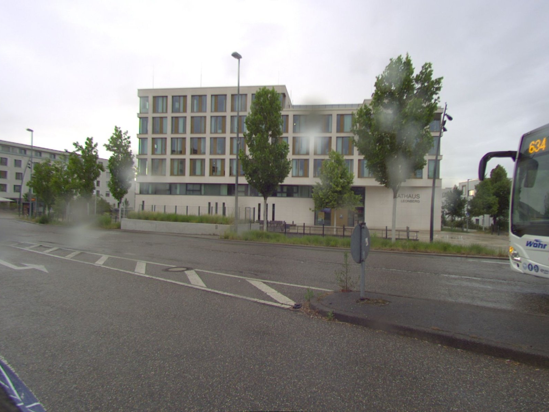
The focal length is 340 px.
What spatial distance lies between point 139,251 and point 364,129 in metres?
10.6

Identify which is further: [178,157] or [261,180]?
[178,157]

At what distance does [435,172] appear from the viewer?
67.9ft

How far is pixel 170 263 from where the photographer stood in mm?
9981

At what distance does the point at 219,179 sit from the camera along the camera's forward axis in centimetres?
5319

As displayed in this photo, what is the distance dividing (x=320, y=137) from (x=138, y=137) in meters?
29.1

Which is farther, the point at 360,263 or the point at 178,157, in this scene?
the point at 178,157

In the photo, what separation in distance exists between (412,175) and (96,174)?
25.8 m

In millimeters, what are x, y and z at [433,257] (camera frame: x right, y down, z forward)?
(5591, 1748, 12001)

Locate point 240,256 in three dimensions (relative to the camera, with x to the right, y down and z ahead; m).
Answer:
(-1.14, 1.64, 11.45)

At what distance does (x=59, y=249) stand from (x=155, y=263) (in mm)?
6655

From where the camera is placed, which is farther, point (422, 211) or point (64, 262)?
point (422, 211)

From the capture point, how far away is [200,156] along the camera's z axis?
177ft

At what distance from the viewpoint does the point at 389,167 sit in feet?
47.0

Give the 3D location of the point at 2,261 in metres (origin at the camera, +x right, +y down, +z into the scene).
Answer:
(-8.37, 1.65, 10.62)

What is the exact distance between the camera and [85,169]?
28633 mm

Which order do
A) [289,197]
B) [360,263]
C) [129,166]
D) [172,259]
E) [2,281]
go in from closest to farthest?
1. [2,281]
2. [360,263]
3. [172,259]
4. [129,166]
5. [289,197]

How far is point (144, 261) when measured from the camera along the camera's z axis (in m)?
10.4

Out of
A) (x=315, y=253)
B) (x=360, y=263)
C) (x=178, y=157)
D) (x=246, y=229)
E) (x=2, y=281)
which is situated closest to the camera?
(x=2, y=281)

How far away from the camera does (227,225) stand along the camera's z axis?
776 inches

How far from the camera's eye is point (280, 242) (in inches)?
626

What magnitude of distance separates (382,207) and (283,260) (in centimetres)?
4367

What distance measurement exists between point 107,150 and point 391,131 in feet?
66.3
